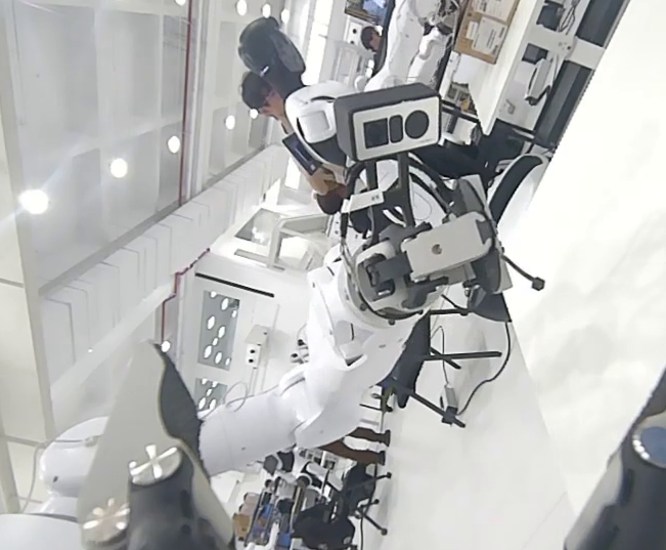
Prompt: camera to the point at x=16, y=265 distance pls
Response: Maybe 3.89 m.

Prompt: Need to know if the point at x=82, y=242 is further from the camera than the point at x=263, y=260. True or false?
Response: False.

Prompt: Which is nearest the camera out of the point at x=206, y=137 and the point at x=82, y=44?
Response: Looks like the point at x=82, y=44.

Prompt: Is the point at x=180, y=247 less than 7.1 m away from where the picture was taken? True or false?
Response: True.

